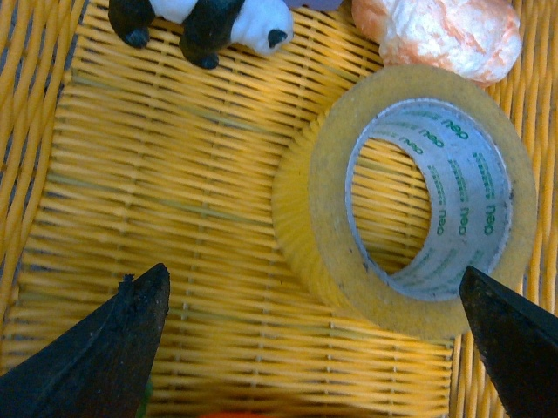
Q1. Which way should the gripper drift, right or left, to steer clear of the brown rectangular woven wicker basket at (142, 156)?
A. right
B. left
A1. A

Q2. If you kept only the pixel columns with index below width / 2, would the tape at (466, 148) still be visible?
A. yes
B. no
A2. B

